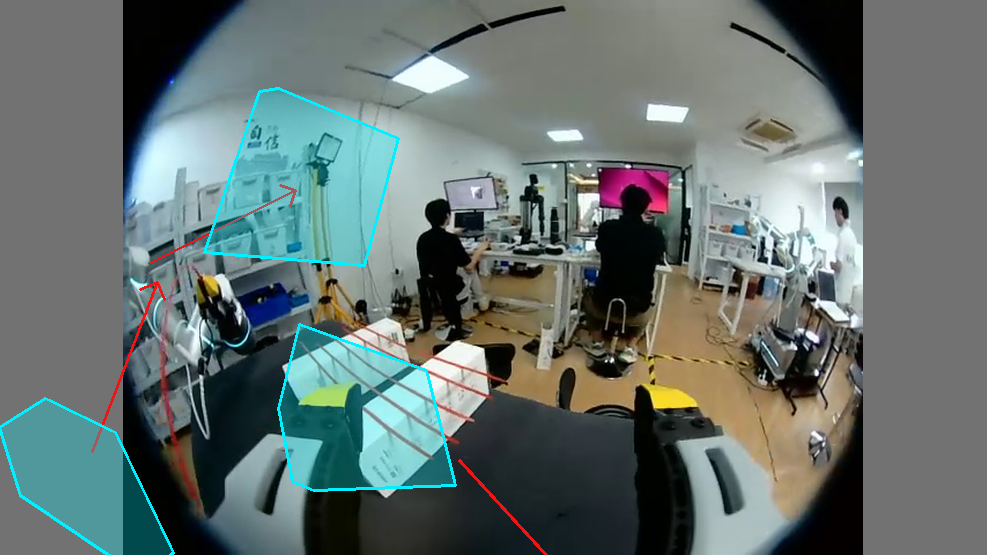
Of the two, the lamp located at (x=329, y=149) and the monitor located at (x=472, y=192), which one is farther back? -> The monitor
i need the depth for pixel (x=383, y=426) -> 0.23 m
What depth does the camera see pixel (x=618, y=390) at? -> 1.39 m
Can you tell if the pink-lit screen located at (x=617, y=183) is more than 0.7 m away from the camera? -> Yes
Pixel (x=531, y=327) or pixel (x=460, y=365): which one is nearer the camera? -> Pixel (x=460, y=365)
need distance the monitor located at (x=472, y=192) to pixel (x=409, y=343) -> 1.64 m
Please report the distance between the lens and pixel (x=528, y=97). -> 2.47 m
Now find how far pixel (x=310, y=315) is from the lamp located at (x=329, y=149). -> 1.59 m
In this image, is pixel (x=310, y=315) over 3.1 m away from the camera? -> No
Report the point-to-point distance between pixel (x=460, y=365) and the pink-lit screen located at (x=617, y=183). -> 1.95 m
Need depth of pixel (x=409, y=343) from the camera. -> 2.04 m
